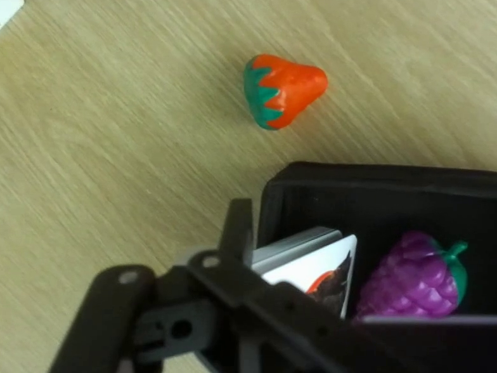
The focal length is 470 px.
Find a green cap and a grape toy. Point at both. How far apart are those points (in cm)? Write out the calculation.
Green cap: pixel (264, 96), depth ~ 26.0 cm
Grape toy: pixel (413, 278), depth ~ 25.7 cm
Difference across the image ~ 13.0 cm
Depth difference = 26.0 - 25.7 = 0.3 cm
Straight-line distance = sqrt(difference across the image**2 + depth difference**2) = sqrt(13.0**2 + 0.3**2) = 13.0 cm
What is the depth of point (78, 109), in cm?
33.0
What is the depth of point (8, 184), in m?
0.349
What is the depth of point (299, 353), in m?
0.081
